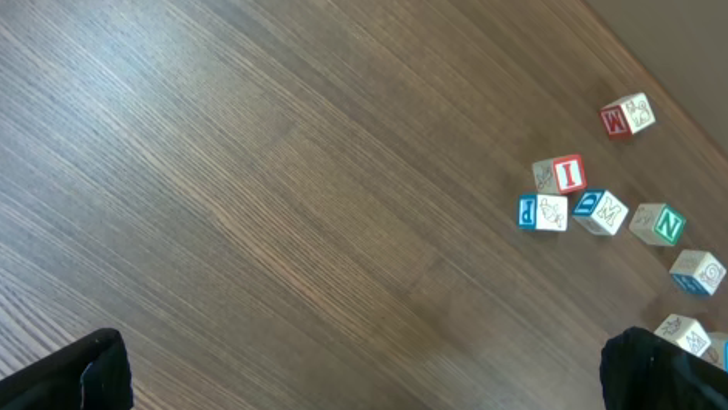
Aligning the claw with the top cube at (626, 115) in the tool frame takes 23.0 centimeters right and 7.8 centimeters down.
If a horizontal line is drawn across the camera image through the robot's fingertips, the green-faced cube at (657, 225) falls above it.
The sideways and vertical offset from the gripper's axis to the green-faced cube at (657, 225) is 25.9 centimeters right and 16.9 centimeters down.
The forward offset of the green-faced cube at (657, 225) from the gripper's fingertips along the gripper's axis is 32.4 centimeters.
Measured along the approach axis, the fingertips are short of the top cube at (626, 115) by 36.8 centimeters.
